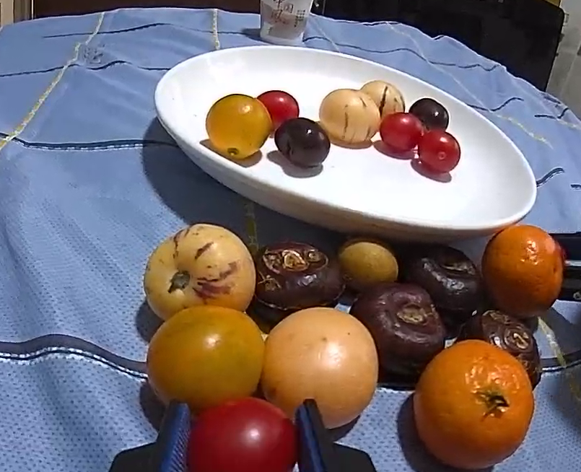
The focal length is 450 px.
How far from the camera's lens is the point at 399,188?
0.269 metres

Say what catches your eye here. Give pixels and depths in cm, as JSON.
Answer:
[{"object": "red tomato", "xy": [242, 452], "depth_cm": 10.4}]

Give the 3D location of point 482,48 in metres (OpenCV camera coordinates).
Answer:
(0.706, -0.700, 1.416)

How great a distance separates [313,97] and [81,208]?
215mm

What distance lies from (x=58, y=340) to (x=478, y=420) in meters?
0.151

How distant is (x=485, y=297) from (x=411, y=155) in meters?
0.136

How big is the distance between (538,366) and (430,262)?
0.226 ft

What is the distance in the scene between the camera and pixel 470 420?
0.406 ft

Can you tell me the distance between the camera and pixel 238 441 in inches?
4.16

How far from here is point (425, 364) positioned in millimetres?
162

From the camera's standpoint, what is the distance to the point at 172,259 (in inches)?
6.05

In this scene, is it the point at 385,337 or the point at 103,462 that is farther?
the point at 385,337

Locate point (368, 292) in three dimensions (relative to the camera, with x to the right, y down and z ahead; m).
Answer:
(0.032, 0.023, 0.180)

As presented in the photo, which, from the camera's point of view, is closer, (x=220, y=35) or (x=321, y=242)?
(x=321, y=242)

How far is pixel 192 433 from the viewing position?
11.1 cm

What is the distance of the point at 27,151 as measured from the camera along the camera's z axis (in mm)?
248

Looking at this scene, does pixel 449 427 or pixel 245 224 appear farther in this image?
pixel 245 224

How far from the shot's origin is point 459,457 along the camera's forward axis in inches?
5.00
